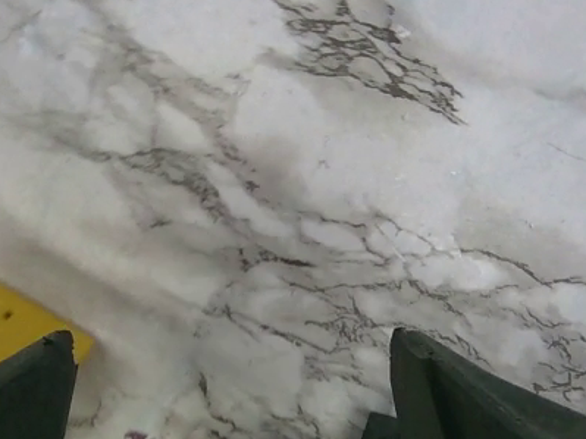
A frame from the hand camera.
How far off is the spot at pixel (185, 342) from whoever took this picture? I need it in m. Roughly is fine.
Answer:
around 0.21 m
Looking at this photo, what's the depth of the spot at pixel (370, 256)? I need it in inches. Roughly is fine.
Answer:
around 8 in
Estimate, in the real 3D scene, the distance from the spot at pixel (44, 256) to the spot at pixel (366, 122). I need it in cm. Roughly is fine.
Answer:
around 13 cm
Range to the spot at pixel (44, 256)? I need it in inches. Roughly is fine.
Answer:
around 8 in
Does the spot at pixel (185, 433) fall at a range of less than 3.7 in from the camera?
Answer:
no
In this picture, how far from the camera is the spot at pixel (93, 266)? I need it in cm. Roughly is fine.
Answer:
around 21 cm
